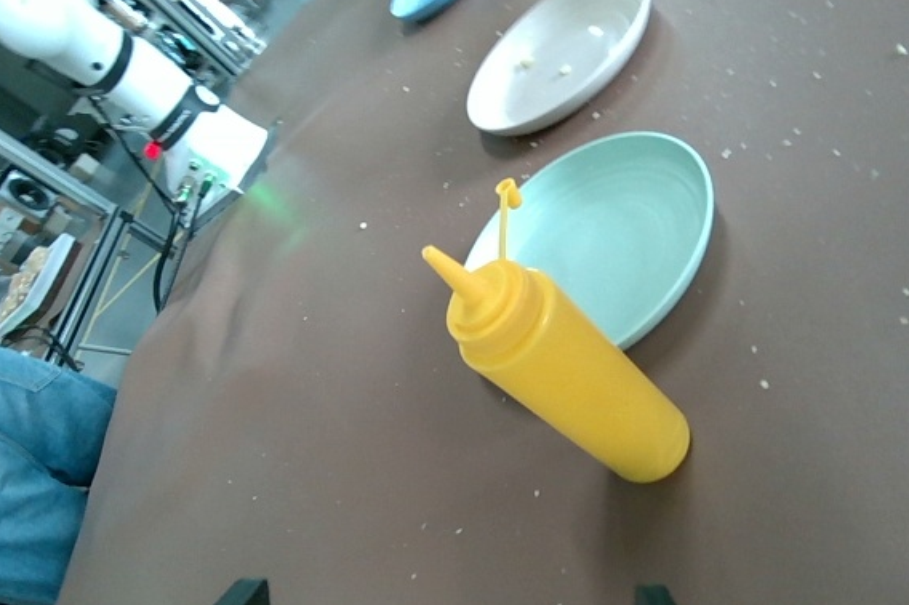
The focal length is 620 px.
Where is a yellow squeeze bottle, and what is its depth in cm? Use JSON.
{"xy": [524, 336], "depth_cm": 23.1}
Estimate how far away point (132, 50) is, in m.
0.941
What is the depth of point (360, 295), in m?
0.625
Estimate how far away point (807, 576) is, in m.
0.261
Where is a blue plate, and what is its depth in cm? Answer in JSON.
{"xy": [613, 218], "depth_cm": 43.9}
